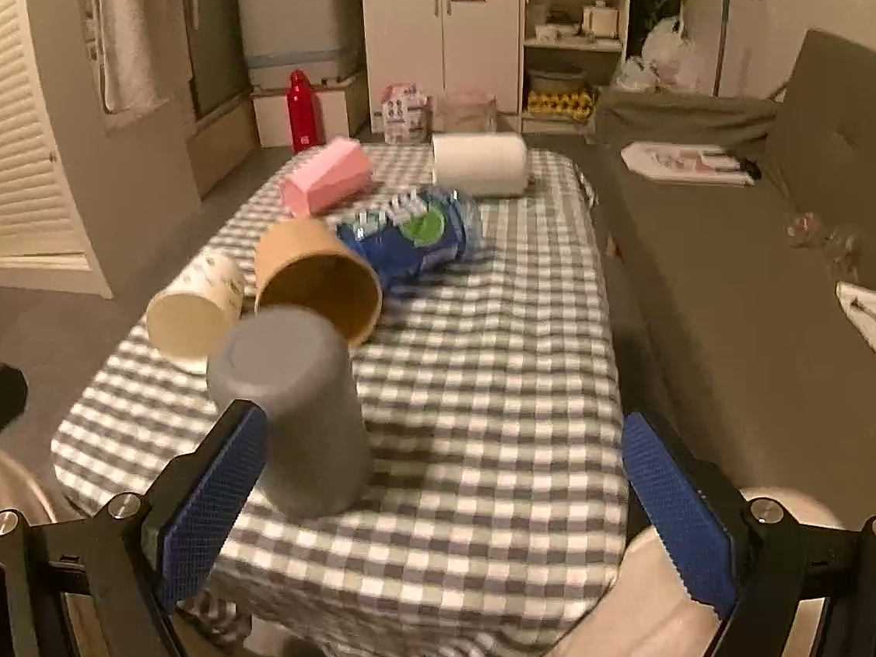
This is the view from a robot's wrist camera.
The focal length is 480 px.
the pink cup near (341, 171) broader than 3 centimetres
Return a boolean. True
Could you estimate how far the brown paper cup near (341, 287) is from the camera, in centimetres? About 35.3 centimetres from the camera.
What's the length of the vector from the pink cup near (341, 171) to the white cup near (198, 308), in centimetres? Roughly 25.1 centimetres in a straight line.
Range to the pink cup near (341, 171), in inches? I'd say 19.7 inches.
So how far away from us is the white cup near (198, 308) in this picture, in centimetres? Somewhere near 29.5 centimetres.
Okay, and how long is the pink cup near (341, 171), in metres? My estimate is 0.105 metres.
